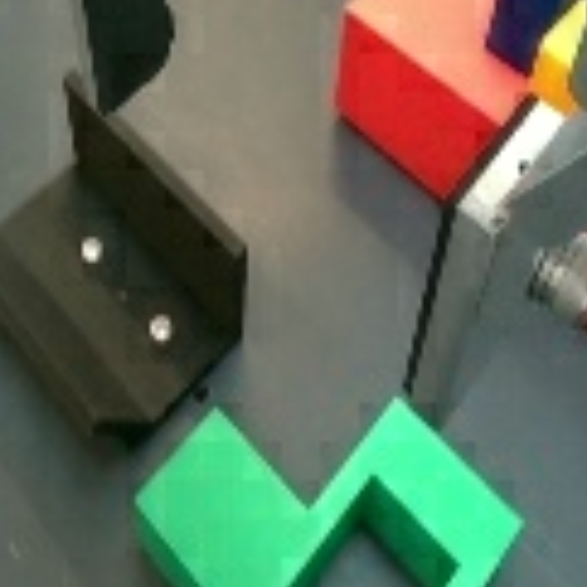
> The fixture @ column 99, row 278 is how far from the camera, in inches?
Roughly 14.2 in from the viewpoint.
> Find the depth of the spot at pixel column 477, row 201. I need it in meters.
Close to 0.113 m.
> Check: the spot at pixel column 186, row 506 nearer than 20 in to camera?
Yes.
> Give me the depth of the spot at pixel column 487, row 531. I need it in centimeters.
Close to 28.8 cm.
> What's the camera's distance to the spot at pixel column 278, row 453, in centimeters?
Approximately 33.0 cm.
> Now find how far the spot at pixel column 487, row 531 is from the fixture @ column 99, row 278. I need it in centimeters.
Approximately 19.5 cm.
